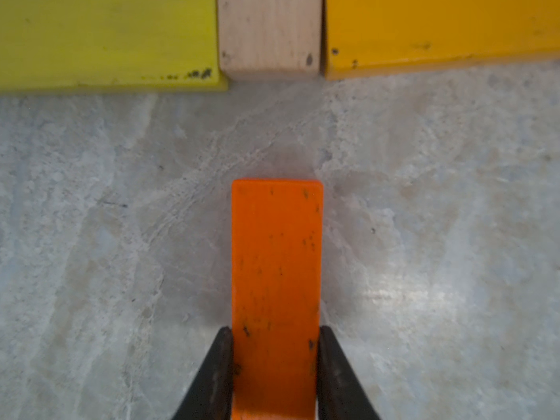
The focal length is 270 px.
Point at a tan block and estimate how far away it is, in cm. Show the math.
Location: (268, 9)
Opposite edges: (217, 11), (322, 11)
Apparent size = 322 - 217 = 105 px
Physical size ≈ 2.9 cm
Depth = focal length * physical size / apparent size = 270 * 2.9 / 105 = 7.5 cm
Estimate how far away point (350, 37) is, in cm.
7.3
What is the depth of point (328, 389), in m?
0.071
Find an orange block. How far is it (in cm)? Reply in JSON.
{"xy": [275, 274], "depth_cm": 8.3}
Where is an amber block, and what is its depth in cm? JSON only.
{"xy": [477, 9], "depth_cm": 7.0}
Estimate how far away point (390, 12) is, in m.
0.071
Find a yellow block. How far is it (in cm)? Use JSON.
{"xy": [77, 30], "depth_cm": 8.0}
